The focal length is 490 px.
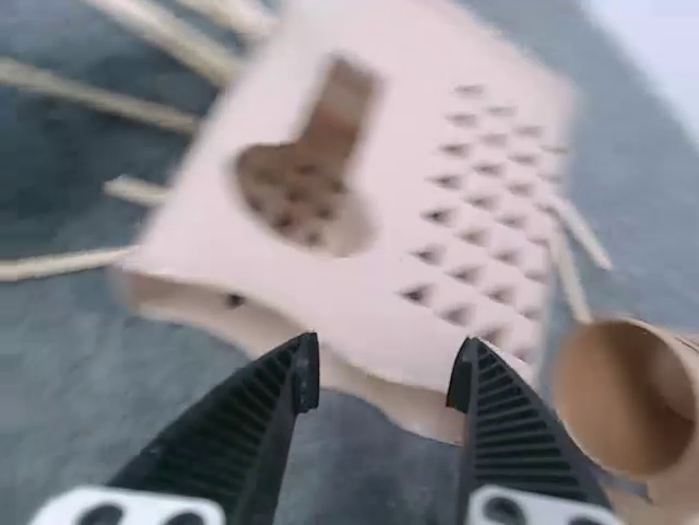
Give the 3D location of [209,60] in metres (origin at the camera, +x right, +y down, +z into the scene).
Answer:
(-0.069, -0.101, 0.255)

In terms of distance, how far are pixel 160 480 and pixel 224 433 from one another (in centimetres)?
1.4

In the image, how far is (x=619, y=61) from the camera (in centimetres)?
41.0

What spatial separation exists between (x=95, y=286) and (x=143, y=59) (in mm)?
116

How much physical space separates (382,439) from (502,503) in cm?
17.2

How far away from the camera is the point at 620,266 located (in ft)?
1.115

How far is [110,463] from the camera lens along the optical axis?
18.7 cm

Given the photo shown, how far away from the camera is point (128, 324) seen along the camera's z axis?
0.663 feet

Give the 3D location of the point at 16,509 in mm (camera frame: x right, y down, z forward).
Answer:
(-115, 88, 173)

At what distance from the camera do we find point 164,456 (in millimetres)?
84

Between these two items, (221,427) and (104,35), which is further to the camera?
(104,35)

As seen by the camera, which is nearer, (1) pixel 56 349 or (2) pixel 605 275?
(1) pixel 56 349

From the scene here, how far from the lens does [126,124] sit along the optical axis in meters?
0.228

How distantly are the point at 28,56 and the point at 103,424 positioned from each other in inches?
6.40

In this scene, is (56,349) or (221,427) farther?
(56,349)

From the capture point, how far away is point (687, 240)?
1.220ft

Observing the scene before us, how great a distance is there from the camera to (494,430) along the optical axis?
0.304 feet
